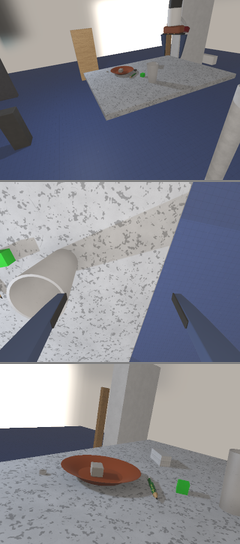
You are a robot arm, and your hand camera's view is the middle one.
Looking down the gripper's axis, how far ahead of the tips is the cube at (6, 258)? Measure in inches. around 5.3 inches
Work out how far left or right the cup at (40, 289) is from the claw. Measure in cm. left: 11.6 centimetres
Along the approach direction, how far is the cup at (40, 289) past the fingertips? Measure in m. around 0.089 metres
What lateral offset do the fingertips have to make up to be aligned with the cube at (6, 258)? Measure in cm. left: 18.3 centimetres
